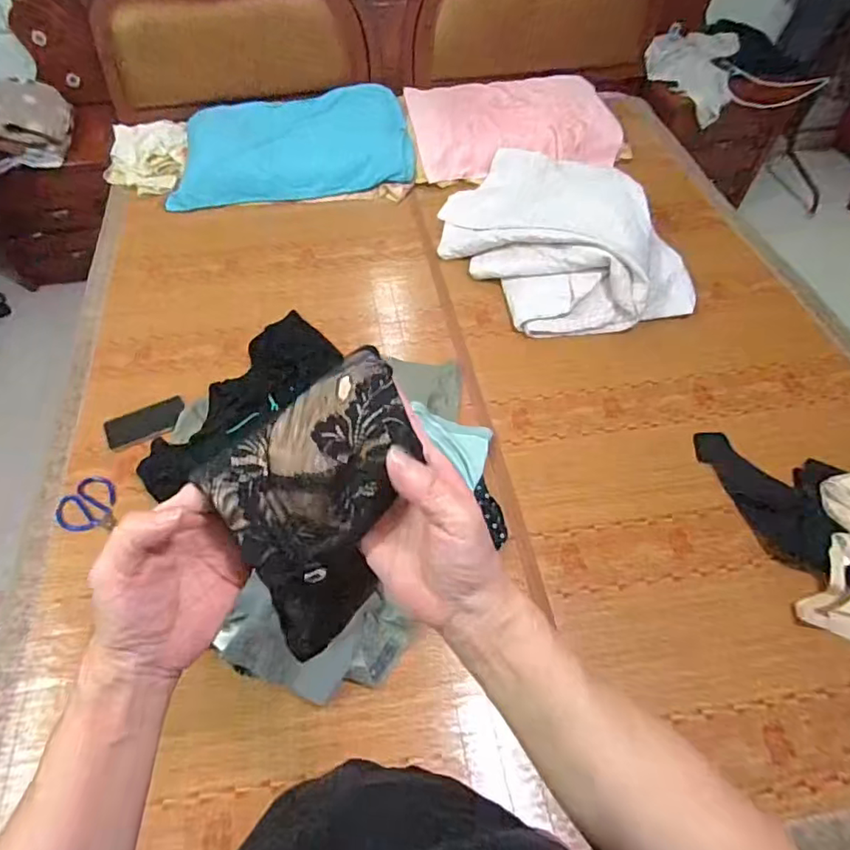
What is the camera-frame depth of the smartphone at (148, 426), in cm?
116.9
